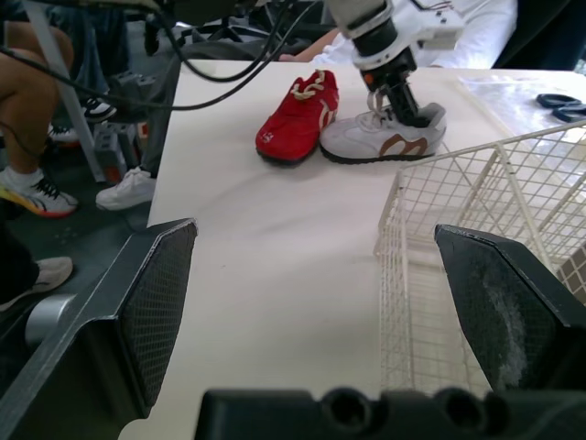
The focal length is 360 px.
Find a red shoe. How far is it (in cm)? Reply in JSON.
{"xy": [287, 137], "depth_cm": 42.8}
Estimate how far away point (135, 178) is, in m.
1.279
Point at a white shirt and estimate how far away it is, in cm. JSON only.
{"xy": [489, 18], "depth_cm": 81.0}
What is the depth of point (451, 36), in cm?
37.5
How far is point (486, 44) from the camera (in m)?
0.805
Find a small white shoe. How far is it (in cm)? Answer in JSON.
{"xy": [367, 137], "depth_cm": 43.0}
